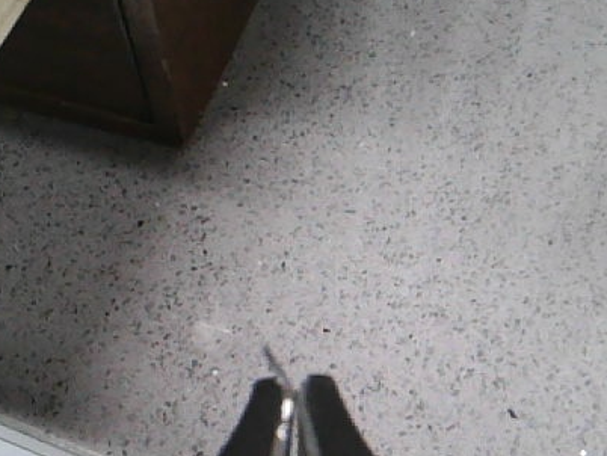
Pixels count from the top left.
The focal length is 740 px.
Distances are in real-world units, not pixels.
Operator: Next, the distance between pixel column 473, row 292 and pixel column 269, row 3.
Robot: roughly 18.2 centimeters
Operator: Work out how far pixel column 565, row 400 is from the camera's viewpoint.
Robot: roughly 26.8 centimeters
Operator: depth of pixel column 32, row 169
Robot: roughly 32.5 centimeters
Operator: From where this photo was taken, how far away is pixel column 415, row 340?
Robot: roughly 28.1 centimeters
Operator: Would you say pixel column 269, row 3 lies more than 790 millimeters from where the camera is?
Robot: nope
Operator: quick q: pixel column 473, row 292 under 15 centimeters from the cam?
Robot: nope
